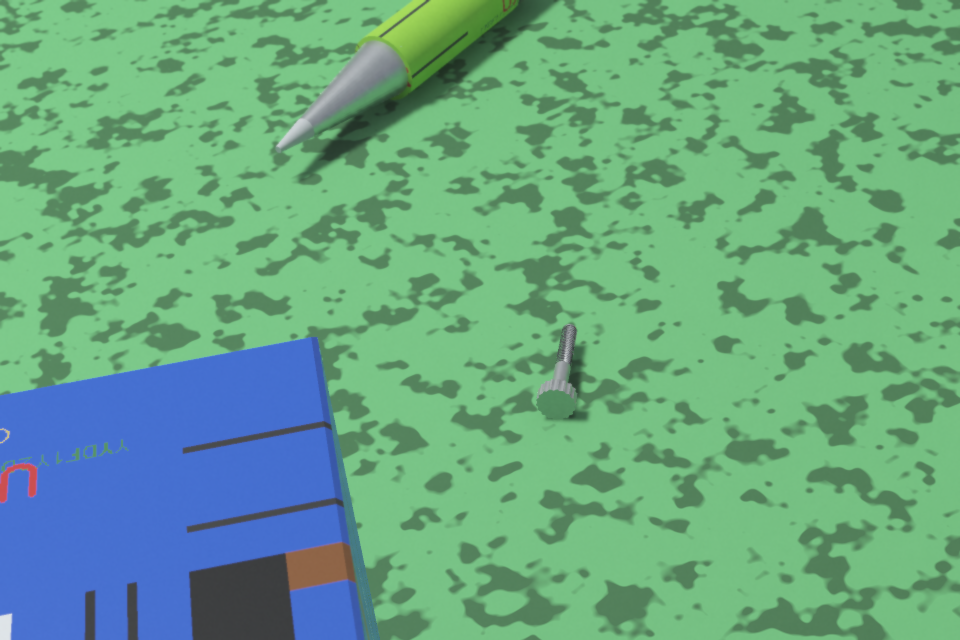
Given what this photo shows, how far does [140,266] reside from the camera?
377mm

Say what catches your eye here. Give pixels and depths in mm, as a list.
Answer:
- bolt [558, 388]: 320 mm

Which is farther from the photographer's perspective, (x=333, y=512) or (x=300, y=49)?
(x=300, y=49)

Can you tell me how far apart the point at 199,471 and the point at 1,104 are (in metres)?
0.247

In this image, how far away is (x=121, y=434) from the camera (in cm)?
22.4

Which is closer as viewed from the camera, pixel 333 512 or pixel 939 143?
pixel 333 512

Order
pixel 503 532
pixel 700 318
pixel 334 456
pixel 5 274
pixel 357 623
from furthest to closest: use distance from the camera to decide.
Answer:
1. pixel 5 274
2. pixel 700 318
3. pixel 503 532
4. pixel 334 456
5. pixel 357 623

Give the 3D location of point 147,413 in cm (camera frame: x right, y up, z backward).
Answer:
(-4.2, -1.2, -22.7)

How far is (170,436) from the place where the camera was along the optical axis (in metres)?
0.222

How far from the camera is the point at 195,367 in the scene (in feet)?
0.764

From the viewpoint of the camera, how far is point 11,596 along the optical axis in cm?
20.3

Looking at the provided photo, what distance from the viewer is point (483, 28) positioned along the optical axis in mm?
431

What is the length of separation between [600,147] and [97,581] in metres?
0.214

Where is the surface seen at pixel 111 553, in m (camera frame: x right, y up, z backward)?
(-0.043, -0.027, -0.207)

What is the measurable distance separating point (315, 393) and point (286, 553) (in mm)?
28

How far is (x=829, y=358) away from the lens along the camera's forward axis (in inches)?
12.98

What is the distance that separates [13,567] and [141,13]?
0.285m

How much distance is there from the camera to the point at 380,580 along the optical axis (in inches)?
11.70
